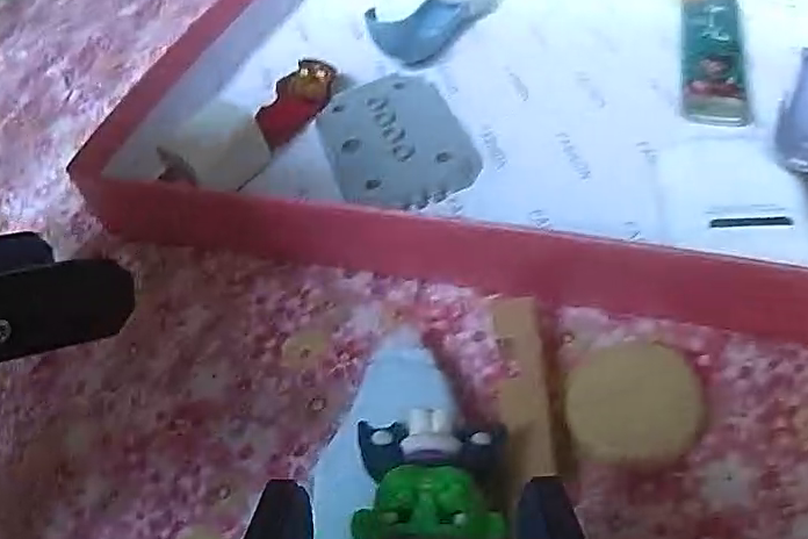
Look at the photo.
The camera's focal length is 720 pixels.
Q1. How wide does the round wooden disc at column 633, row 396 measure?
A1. 3.2cm

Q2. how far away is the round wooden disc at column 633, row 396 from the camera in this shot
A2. 15.6cm

